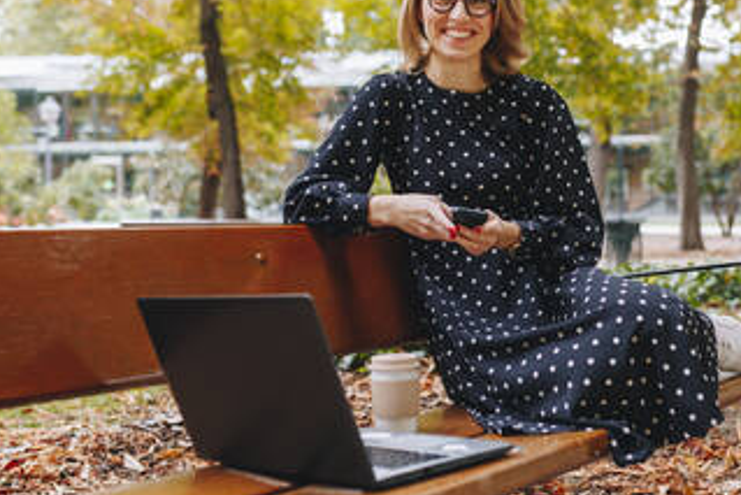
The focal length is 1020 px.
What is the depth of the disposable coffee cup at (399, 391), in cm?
241.6
